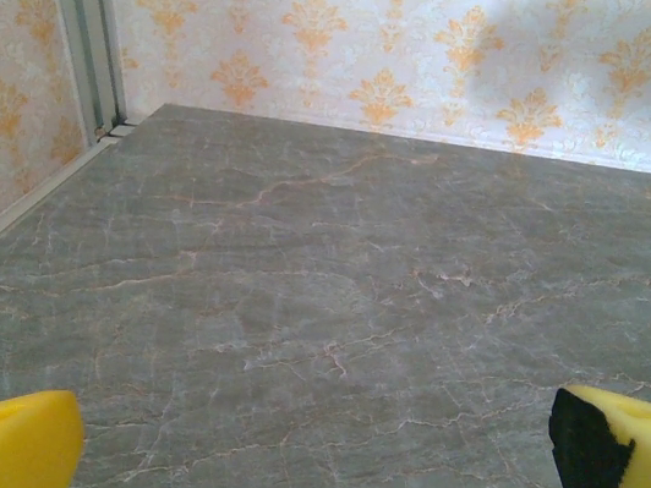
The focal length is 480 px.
(1) How far does the camera sit from point 561,169? Reply in plain English.
Solution: About 18.2 inches.
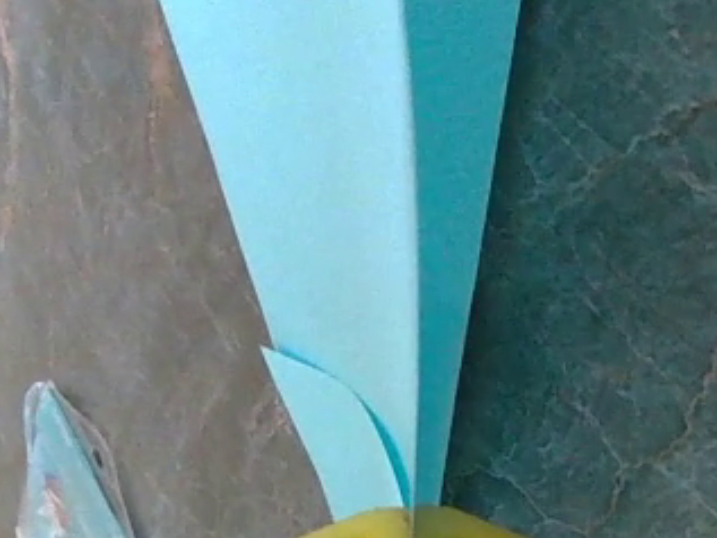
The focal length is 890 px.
(2) How far does the camera sit from point 614,518? Reply in plain English.
Solution: About 5.5 inches.
